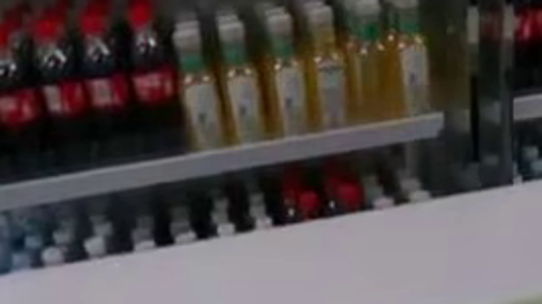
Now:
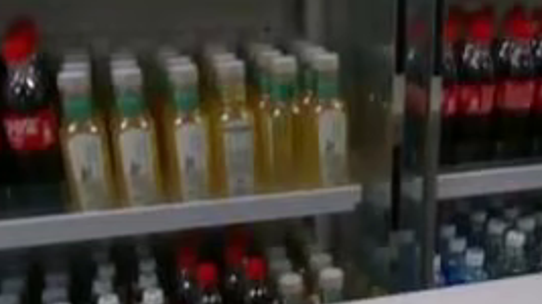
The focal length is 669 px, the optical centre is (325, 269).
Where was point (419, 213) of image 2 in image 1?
[497, 136]
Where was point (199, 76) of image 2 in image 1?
[293, 23]
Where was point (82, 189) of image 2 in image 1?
[199, 132]
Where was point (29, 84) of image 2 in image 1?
[151, 43]
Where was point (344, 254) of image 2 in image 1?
[432, 179]
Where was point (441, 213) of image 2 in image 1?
[522, 135]
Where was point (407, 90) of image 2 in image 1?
[480, 20]
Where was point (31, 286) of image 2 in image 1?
[160, 220]
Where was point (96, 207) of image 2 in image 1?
[211, 147]
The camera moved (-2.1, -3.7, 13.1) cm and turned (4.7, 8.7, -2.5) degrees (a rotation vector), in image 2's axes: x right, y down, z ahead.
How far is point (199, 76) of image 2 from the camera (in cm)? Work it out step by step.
Same point in image 1: (293, 23)
Lens distortion: small
With the camera's turn undone = (293, 23) rotated by (-4.7, -8.7, 2.5) degrees = (201, 77)
Parallax in x = 201 - 199 = 2 px, too small to triangulate
Depth ≈ 100.3 cm
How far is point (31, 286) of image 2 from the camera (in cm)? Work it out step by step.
Same point in image 1: (160, 220)
Lens distortion: small
With the camera's turn undone = (160, 220) rotated by (-4.7, -8.7, 2.5) degrees = (49, 264)
Parallax in y = 264 - 286 = -22 px
Pixels from centre = 264 - 269 = -5 px
Depth = (focal length · move down - pixels from centre · move ahead) / parallax = (669 · (-3.7) - (-5) · 13.1) / (-22) = (-2475.3 - (-65.5)) / (-22) = -2409.8 / (-22) = 109.5 cm
